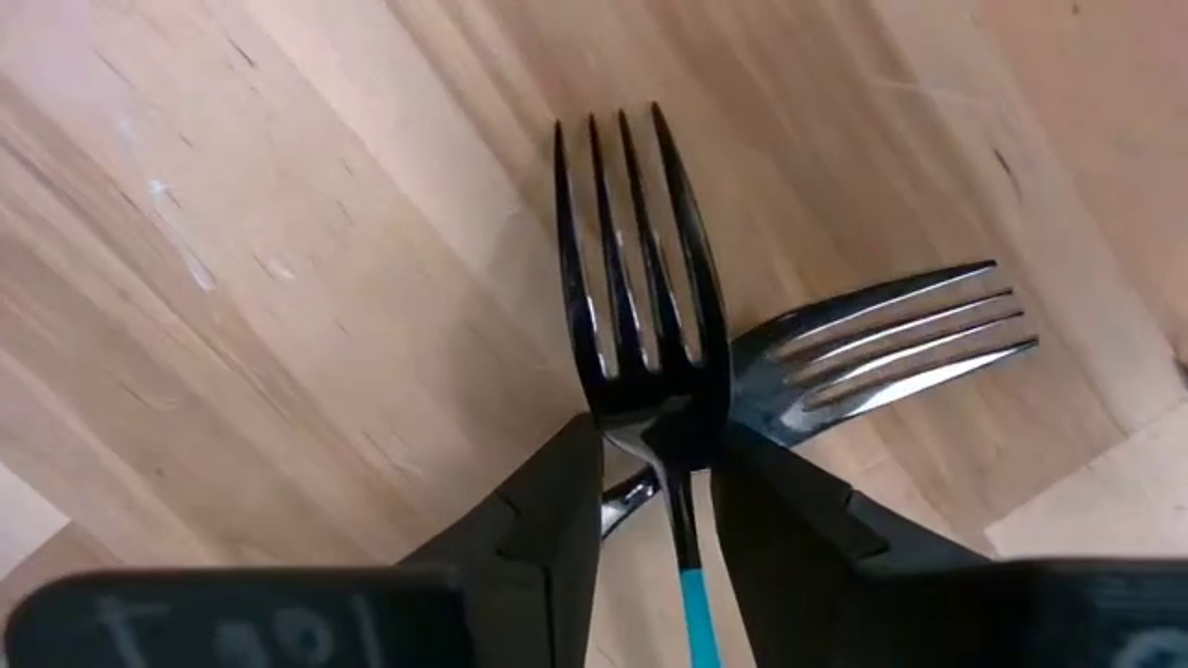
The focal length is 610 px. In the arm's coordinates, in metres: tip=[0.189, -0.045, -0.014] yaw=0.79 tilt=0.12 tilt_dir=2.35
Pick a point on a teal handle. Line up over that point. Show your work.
Teal handle: at (698, 620)
Spot straight below the gripper: (663, 438)
Offset right in the image ≈ 0.006 m
Offset up in the image ≈ -0.028 m
Image right, in the arm's axes = (cos(yaw), sin(yaw)) = (cos(0.79), sin(0.79)) = (0.704, 0.710)
Image up, in the arm's axes = (-sin(yaw), cos(yaw)) = (-0.710, 0.704)
Move = offset right * image right + offset up * image up = 0.006 * (0.704, 0.710) + (-0.028) * (-0.710, 0.704) = (0.024, -0.015) m
Goal = tip + move = (0.189, -0.045) + (0.024, -0.015) = (0.213, -0.060) m
Length of the move = sqrt(0.024^2 + (-0.015)^2) = 0.028 m
Lined up before moving (within 0.02 m)? 0.028 >= 0.02, so no
